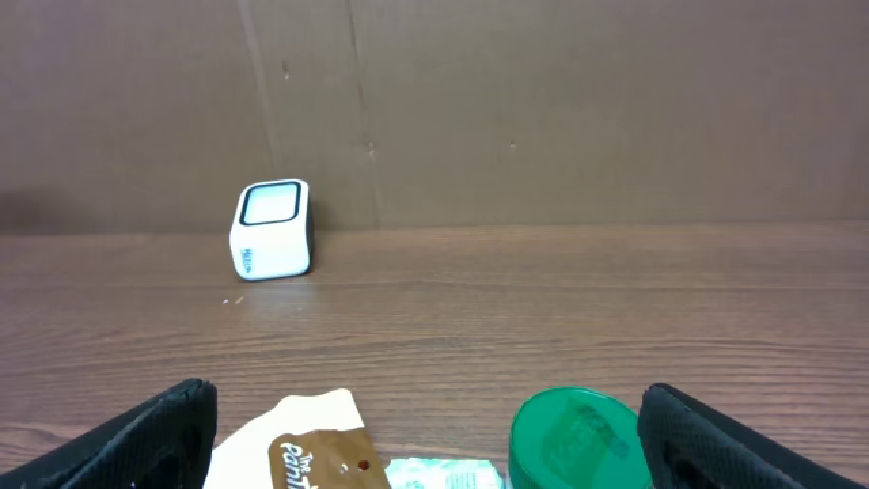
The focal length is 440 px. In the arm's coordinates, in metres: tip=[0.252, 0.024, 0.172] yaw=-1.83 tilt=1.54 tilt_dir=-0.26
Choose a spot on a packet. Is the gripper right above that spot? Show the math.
Packet: at (303, 448)
Going straight down, the gripper lands: below the picture
Gap right in the picture ≈ -0.090 m
Gap up in the picture ≈ 0.114 m
Picture right, in the arm's axes = (cos(yaw), sin(yaw)) = (cos(-1.83), sin(-1.83)) = (-0.256, -0.967)
Picture up, in the arm's axes = (-sin(yaw), cos(yaw)) = (0.967, -0.256)
Move = gap right × picture right + gap up × picture up = -0.090 × (-0.256, -0.967) + 0.114 × (0.967, -0.256) = (0.133, 0.058) m
Target = tip + move = (0.252, 0.024) + (0.133, 0.058) = (0.385, 0.082) m
Distance to move = √(0.133² + 0.058²) = 0.145 m
Lined up (within 0.02 m)? 0.145 ≥ 0.02, so no
